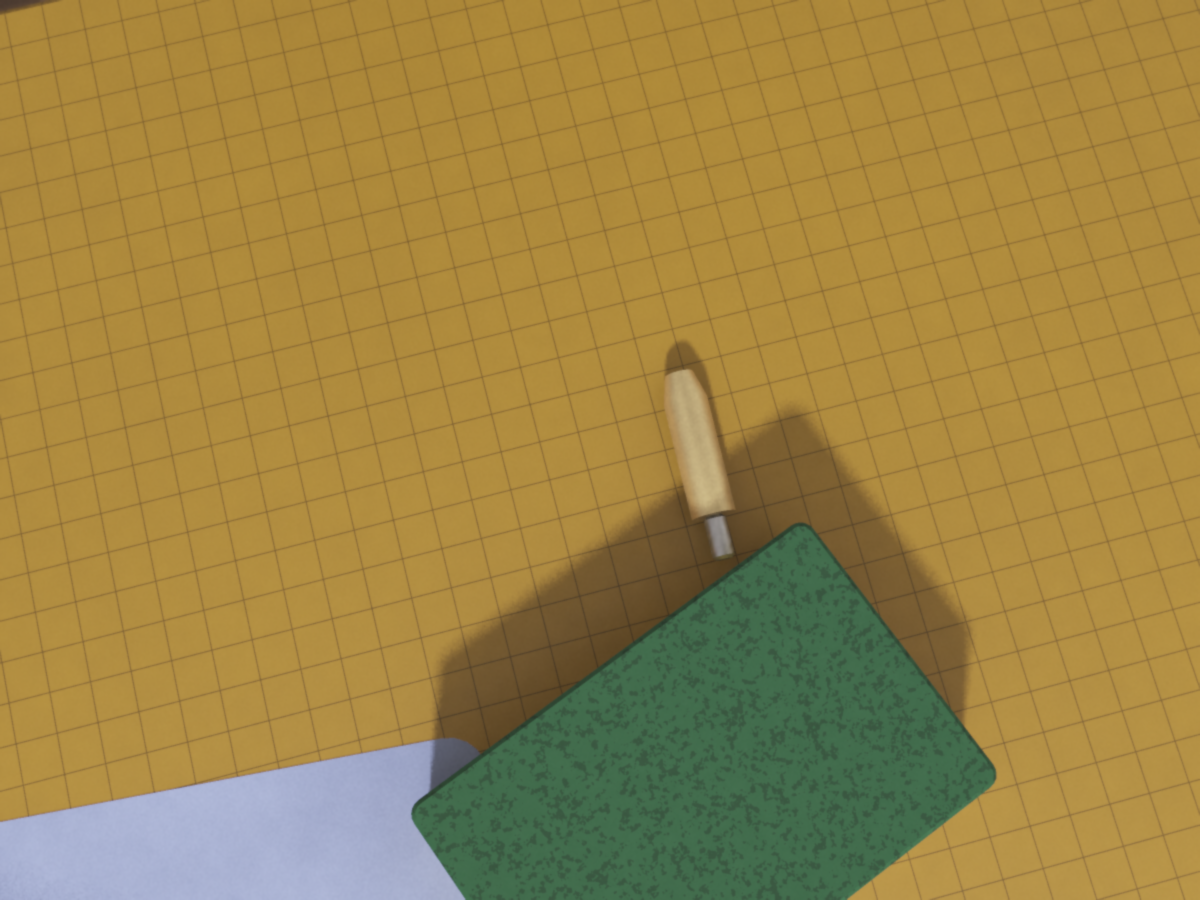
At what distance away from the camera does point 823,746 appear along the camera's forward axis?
0.30 m

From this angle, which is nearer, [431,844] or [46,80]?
[431,844]

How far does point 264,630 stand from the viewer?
1.093 feet

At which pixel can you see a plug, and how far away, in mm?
(699,459), 330 mm

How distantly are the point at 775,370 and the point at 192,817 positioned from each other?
18.0 centimetres

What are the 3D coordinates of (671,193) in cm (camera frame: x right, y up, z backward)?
(1.9, 6.7, -35.6)

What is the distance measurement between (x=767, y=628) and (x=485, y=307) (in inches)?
4.40

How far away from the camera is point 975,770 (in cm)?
29.6

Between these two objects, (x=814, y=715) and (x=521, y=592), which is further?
(x=521, y=592)

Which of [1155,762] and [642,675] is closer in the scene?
[642,675]

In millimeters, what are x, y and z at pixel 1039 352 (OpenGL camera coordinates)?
(112, 25, -347)

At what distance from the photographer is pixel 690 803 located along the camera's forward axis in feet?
0.97

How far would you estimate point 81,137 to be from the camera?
358 mm

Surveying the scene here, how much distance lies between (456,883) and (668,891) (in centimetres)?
4.6

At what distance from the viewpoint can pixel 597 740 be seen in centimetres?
29.7

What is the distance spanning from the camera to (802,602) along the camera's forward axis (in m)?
0.30

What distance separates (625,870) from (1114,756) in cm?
12.5

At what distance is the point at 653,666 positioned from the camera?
0.986ft
